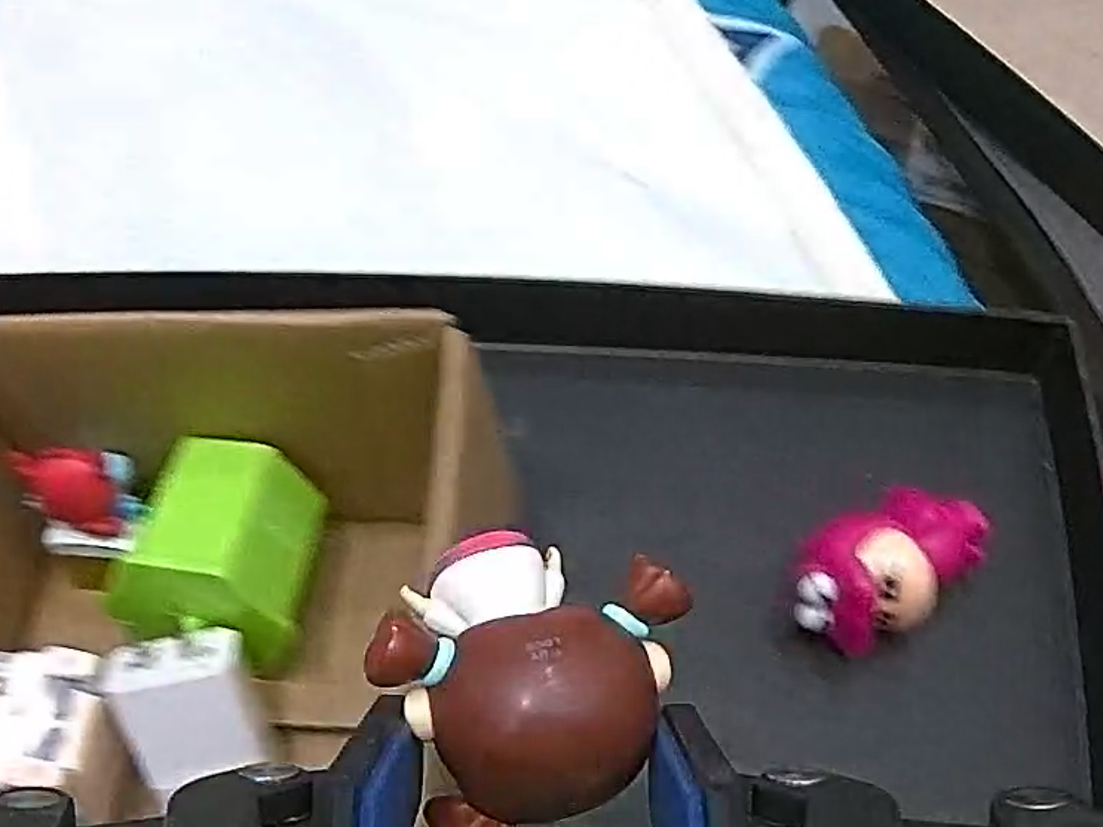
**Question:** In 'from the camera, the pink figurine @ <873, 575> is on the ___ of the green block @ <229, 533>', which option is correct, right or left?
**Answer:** right

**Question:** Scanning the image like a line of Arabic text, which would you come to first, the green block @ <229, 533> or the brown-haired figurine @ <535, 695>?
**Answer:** the brown-haired figurine

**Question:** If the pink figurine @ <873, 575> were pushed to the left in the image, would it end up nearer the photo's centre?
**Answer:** yes

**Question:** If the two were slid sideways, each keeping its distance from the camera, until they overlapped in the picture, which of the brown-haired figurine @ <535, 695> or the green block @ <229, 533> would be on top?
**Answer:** the brown-haired figurine

